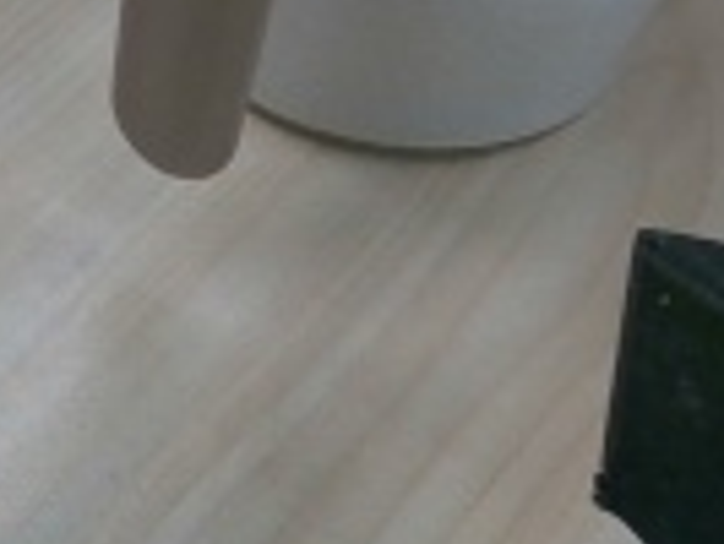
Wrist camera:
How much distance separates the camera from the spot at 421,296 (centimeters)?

17.0 centimeters

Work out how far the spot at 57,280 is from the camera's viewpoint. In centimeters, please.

15.9 centimeters

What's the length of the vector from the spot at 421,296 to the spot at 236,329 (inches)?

1.1 inches

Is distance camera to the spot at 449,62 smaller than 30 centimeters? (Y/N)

Y

